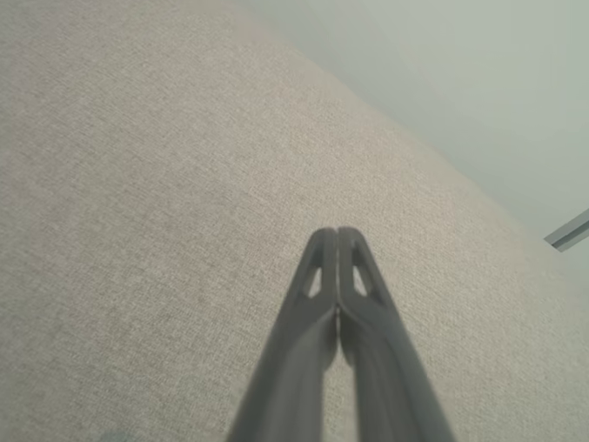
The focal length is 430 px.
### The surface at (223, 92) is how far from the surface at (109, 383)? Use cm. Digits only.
22.1

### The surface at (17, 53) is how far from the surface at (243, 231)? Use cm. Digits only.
16.2

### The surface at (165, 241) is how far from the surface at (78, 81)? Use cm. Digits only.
11.6

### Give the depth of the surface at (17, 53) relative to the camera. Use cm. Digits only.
25.2

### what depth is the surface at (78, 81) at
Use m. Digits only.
0.261

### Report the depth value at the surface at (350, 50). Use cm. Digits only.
78.0

